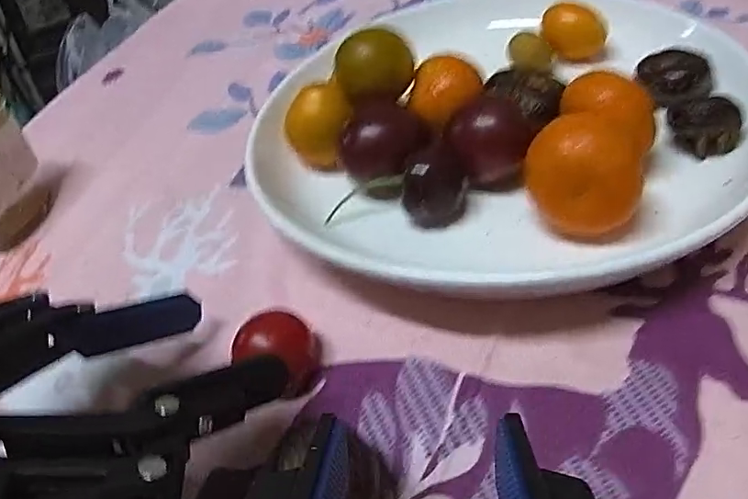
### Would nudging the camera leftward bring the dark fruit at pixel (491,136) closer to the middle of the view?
no

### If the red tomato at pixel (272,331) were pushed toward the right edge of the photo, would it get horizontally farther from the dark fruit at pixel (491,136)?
no

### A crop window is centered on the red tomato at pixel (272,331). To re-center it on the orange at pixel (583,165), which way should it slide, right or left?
right

